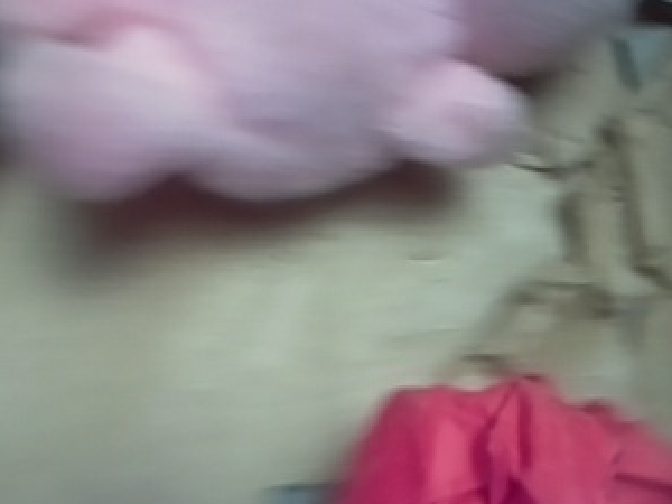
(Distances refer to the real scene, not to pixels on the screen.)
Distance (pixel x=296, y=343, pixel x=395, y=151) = 3 centimeters
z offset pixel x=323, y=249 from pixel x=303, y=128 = 2 centimeters
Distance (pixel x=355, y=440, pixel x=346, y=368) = 1 centimeter
